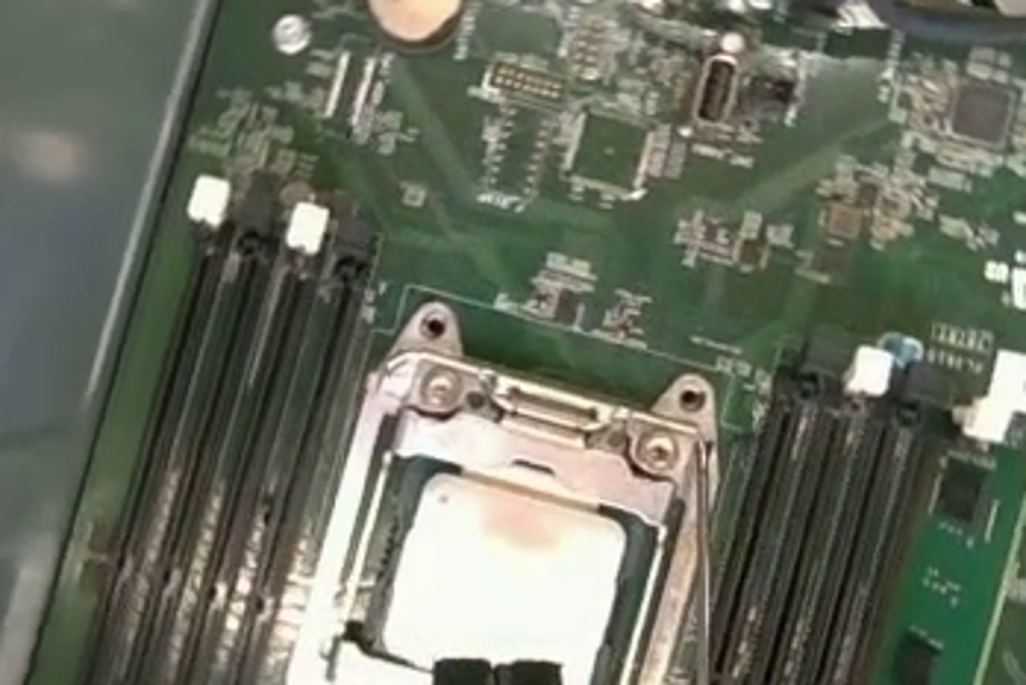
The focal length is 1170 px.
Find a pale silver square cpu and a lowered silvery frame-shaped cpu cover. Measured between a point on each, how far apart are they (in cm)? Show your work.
Pale silver square cpu: at (504, 577), depth ≈ 23.6 cm
Lowered silvery frame-shaped cpu cover: at (527, 415), depth ≈ 24.0 cm
Difference across the image ≈ 3.3 cm
Depth difference = 24.0 - 23.6 = 0.4 cm
Distance = √(difference across the image² + depth difference²) = √(3.3² + 0.4²) = 3.3 cm
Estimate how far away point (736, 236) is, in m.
0.25
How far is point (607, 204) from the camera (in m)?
0.25
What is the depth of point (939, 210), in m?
0.24
